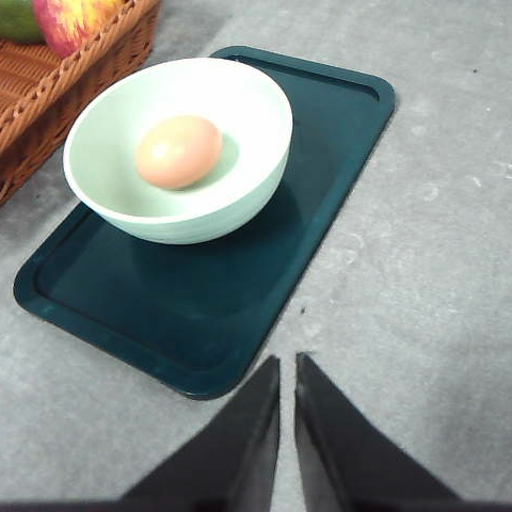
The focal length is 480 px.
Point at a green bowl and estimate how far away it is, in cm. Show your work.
Position in the image: (192, 219)
Opposite edges: (64, 150), (288, 150)
Apparent size = 288 - 64 = 224 px
Physical size ~ 12.7 cm
Distance from the camera = focal length * physical size / apparent size = 480 * 12.7 / 224 = 27.2 cm
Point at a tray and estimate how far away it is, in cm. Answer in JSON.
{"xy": [203, 289], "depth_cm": 29.0}
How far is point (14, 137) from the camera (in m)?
0.295
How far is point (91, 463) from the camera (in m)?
0.247
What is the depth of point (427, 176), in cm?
32.4
